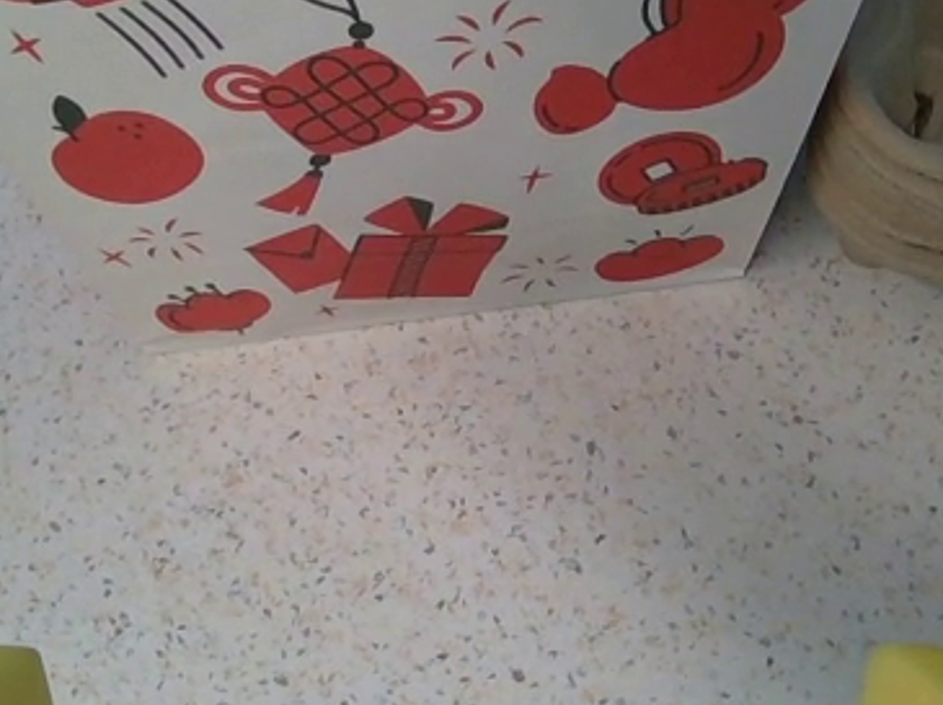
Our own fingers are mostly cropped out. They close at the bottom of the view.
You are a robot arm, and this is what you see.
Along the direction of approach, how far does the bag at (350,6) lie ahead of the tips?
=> 15.1 cm
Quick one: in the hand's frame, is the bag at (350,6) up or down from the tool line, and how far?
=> up: 3.8 cm
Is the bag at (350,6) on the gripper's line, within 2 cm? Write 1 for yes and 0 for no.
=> 0
